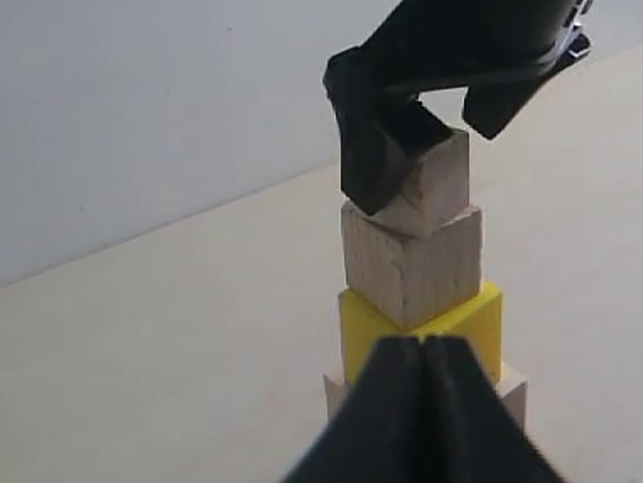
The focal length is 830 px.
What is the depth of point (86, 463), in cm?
51.0
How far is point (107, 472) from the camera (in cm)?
50.4
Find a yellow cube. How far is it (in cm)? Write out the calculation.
Position in the image: (475, 320)
Edges: (341, 334), (500, 332)
Apparent size = √((500 - 341)² + (334 - 332)²) = 159 px
Actual size ≈ 8.1 cm
Distance = focal length × actual size / apparent size = 830 × 8.1 / 159 = 42.3 cm
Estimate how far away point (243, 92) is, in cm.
75.8
